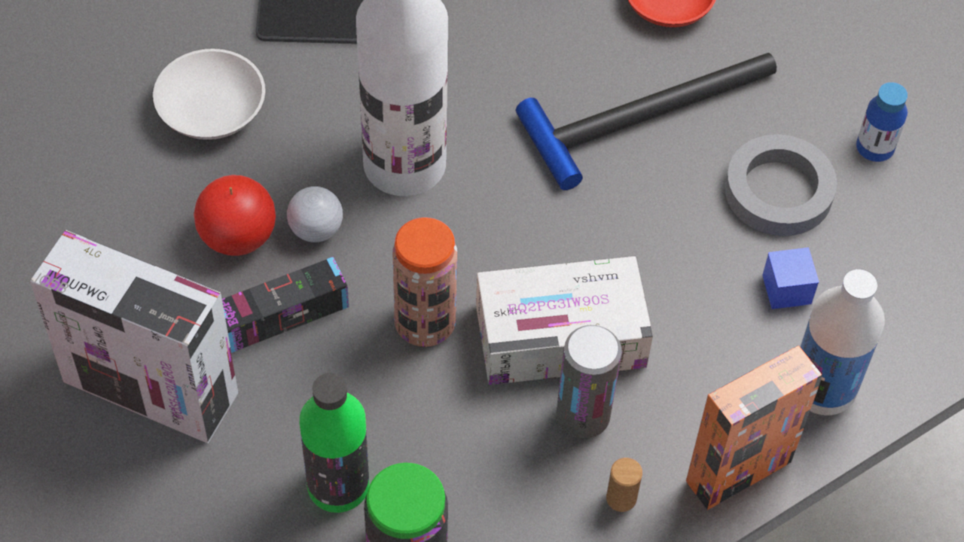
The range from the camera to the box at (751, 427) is 1.7m.
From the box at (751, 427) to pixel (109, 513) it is 0.6m.
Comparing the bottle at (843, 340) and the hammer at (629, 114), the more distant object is the hammer.
